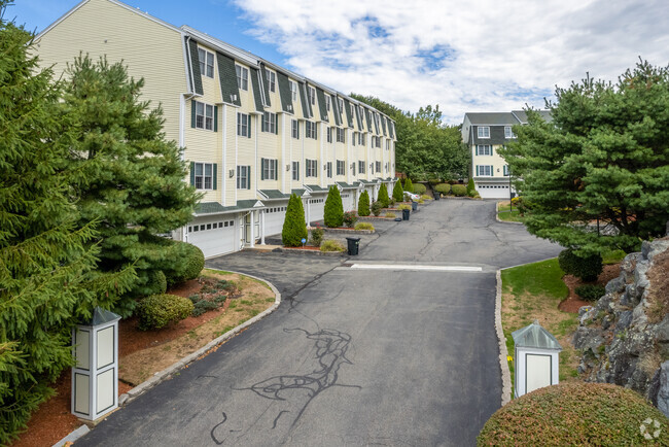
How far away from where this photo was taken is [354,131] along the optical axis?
48.6m

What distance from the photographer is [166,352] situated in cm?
1142

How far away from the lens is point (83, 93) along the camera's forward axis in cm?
1194

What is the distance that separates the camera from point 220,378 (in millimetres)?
10008

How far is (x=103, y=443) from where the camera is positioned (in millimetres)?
7633

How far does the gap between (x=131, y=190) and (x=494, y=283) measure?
572 inches

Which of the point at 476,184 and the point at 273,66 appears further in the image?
the point at 476,184

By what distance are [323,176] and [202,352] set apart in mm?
29269

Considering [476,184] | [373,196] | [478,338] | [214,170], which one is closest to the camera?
[478,338]

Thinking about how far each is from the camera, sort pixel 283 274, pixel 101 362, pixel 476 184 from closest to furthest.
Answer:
1. pixel 101 362
2. pixel 283 274
3. pixel 476 184

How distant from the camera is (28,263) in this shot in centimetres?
664

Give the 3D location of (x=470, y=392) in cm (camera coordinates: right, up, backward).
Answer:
(293, -364, -917)

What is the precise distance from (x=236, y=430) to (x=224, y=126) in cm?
1982

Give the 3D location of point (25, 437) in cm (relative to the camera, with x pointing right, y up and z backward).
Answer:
(-556, -384, -768)

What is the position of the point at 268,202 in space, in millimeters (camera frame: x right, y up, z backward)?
(-4881, 1551, -31406)

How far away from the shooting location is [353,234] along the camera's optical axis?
109 ft

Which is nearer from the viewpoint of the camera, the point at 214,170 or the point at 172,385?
the point at 172,385

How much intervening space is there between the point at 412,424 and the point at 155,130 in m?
10.9

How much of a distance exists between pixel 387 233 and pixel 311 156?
1003 centimetres

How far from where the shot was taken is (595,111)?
1418 cm

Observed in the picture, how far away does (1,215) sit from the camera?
652 cm

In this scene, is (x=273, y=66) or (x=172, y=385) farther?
(x=273, y=66)

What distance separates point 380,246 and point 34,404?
22383 mm
